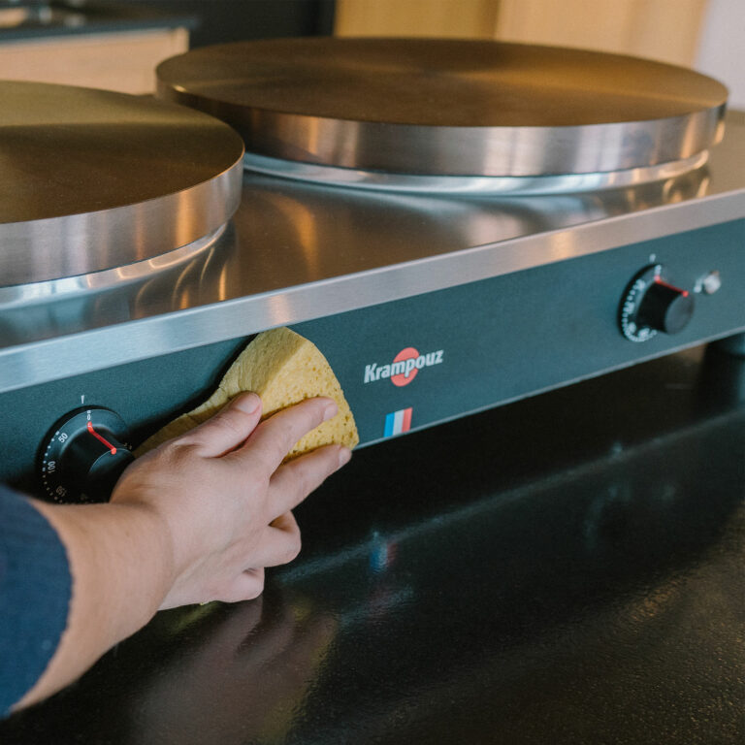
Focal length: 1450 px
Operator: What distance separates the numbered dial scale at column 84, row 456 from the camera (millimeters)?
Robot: 778
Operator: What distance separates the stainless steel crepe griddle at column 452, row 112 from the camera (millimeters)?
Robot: 978
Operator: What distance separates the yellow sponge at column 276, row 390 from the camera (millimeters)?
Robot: 832
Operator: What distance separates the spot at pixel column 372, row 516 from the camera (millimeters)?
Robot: 953
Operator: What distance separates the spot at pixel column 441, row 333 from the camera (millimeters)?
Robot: 922
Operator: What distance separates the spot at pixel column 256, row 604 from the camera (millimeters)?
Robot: 860
